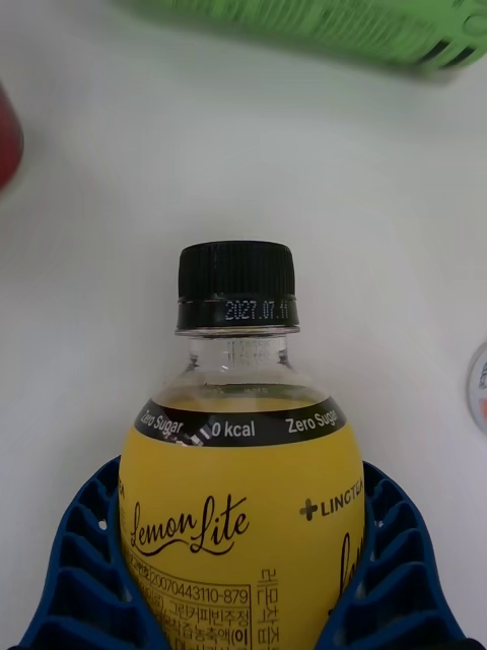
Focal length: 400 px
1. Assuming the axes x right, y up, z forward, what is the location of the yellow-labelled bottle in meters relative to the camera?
(0.000, -0.038, 0.087)
